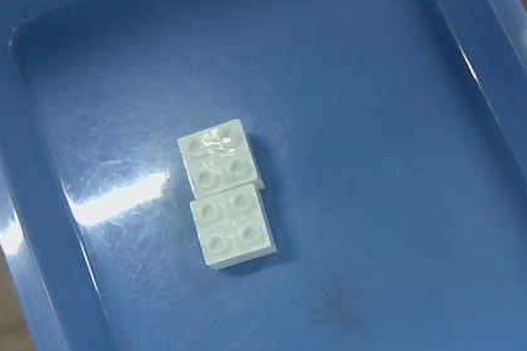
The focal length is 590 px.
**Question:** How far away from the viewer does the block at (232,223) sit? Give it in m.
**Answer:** 0.276 m

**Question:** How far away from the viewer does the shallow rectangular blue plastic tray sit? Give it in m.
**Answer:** 0.283 m

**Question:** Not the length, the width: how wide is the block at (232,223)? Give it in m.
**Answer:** 0.033 m

